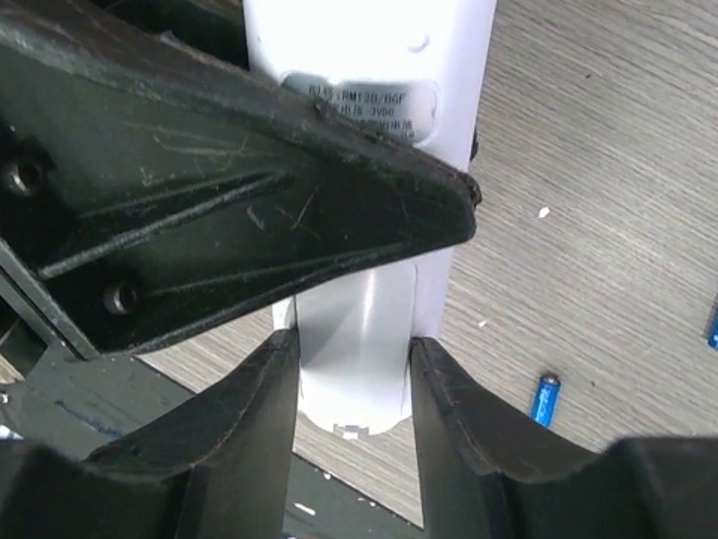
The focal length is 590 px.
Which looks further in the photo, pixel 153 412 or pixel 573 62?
pixel 153 412

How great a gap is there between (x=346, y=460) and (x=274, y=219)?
0.251m

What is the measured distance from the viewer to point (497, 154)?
10.27 inches

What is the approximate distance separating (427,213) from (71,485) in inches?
3.09

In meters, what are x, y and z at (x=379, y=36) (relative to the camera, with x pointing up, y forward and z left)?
(0.037, 0.094, -0.003)

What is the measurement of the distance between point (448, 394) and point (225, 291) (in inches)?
1.93

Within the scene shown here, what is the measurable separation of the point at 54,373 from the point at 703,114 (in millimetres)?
372

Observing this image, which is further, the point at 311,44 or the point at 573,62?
the point at 573,62

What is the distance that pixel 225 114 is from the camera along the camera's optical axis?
93 mm

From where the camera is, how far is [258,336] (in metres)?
0.319

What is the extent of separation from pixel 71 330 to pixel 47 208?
0.023 m

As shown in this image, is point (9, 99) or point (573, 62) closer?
point (9, 99)

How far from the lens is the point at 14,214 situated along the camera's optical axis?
0.101 m

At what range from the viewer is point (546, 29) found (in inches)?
9.47

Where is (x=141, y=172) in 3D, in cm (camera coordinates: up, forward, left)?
(1.7, 10.6, 3.9)

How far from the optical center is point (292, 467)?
1.122 feet

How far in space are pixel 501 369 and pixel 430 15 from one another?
0.227m

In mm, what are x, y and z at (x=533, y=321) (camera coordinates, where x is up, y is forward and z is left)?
(-25, 281, -84)

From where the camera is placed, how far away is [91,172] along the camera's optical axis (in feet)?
0.347

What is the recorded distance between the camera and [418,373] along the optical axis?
0.129 m

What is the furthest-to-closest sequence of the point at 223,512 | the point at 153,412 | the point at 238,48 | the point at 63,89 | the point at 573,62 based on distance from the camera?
1. the point at 153,412
2. the point at 573,62
3. the point at 238,48
4. the point at 63,89
5. the point at 223,512

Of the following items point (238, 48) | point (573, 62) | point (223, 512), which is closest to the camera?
point (223, 512)

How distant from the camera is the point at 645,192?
0.251 metres
